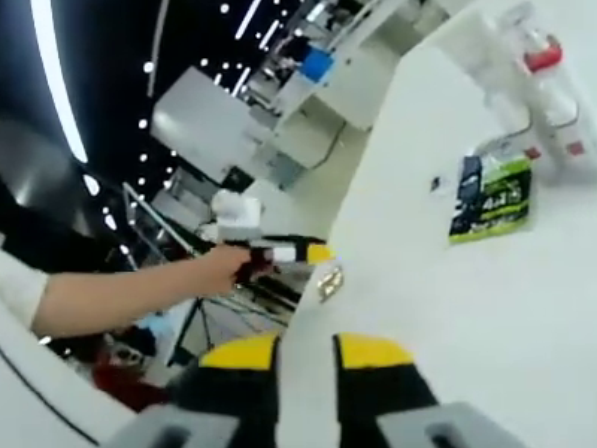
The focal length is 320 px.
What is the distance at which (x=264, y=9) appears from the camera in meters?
4.734

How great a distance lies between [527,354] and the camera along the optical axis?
7.40 inches

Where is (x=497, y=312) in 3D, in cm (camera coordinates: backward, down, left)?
(-23.9, 8.7, -18.2)

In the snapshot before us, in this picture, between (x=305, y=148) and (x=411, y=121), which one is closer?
(x=411, y=121)

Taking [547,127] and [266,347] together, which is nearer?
[266,347]

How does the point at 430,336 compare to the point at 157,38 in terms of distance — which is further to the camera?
the point at 157,38

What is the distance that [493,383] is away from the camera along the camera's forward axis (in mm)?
201

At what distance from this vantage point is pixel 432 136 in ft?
1.700

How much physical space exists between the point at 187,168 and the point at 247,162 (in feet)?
3.929

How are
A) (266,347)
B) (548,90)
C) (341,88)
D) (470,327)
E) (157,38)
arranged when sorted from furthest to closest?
(157,38) > (341,88) > (470,327) > (548,90) > (266,347)

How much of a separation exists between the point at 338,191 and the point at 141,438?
9.456ft

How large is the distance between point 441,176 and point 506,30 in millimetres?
274

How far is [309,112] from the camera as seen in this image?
3.767 metres

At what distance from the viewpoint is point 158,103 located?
420.2cm

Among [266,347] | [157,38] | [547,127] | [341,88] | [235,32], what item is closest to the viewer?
[266,347]

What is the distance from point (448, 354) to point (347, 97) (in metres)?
2.863

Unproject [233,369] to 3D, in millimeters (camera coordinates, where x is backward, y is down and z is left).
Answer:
(-78, 40, 18)

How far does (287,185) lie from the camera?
181.18 inches

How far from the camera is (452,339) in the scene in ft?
0.880

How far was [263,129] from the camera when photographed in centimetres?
418.1

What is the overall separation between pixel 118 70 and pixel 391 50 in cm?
304.9

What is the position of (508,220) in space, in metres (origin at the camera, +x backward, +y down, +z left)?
(-0.277, 0.001, -0.221)

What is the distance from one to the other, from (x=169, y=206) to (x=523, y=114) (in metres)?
5.306
